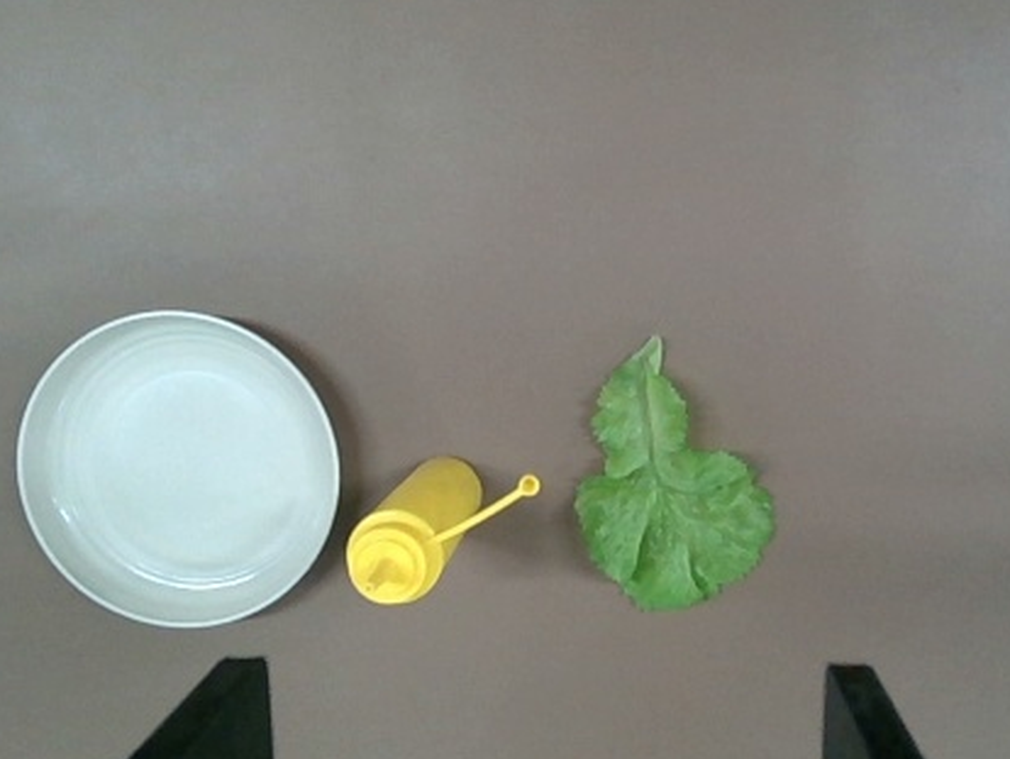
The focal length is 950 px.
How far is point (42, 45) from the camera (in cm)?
57.8
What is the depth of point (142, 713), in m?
0.618
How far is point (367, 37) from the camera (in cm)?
57.7
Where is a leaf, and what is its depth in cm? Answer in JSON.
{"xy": [674, 516], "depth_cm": 59.3}
